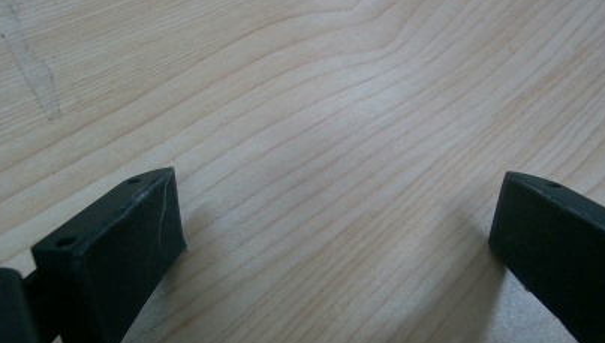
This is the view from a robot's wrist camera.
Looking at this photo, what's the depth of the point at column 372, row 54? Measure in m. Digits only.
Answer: 0.128
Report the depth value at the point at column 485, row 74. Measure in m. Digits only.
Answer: 0.124
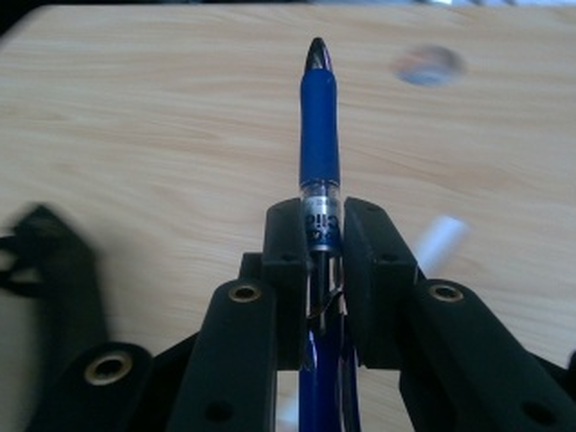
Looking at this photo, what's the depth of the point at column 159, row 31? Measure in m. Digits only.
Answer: 0.437
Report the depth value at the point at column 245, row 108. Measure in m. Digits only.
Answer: 0.327
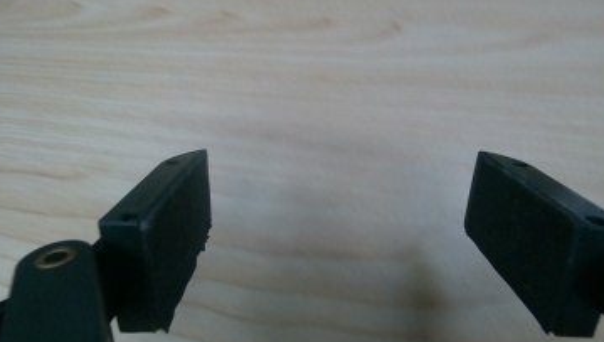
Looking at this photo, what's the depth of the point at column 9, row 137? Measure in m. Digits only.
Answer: 0.156
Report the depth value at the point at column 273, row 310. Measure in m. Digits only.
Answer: 0.118
